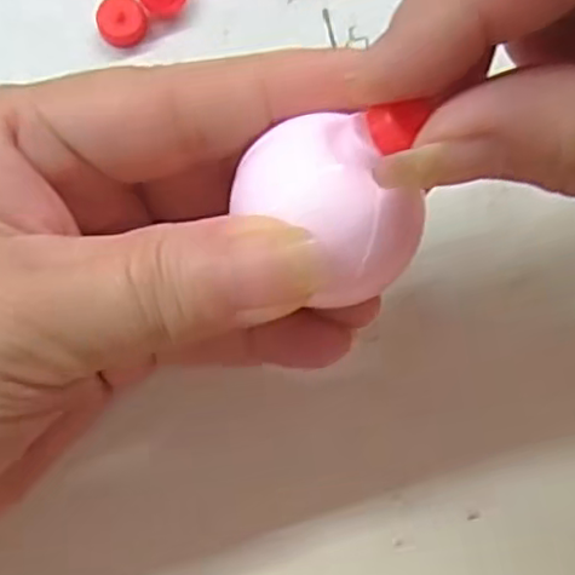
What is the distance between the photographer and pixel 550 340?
0.20 m

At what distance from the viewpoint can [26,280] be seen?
0.12 meters

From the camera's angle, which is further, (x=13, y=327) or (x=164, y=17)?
(x=164, y=17)

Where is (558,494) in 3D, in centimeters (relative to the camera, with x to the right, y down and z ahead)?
(6.8, 5.2, 20.1)

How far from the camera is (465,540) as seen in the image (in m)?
0.20

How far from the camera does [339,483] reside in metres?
0.20

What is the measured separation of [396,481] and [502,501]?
2.7 cm

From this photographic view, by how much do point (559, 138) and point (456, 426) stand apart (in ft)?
0.33

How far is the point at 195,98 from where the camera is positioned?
13.7cm

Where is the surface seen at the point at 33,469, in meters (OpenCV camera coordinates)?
(-0.054, 0.038, 0.163)

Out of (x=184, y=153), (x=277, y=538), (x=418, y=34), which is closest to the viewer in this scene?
(x=418, y=34)

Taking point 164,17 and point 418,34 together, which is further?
point 164,17

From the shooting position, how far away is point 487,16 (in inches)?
4.36

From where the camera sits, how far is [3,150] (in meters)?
0.13

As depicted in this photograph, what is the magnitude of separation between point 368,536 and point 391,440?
0.02 meters

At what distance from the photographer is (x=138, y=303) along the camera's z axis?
12.8 cm

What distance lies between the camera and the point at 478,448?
0.20 meters

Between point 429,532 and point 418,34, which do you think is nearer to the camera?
point 418,34

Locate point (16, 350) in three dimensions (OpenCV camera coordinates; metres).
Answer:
(-0.043, 0.010, 0.121)

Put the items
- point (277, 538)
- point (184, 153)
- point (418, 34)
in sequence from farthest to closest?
point (277, 538)
point (184, 153)
point (418, 34)

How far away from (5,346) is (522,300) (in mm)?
134

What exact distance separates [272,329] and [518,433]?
0.08 m
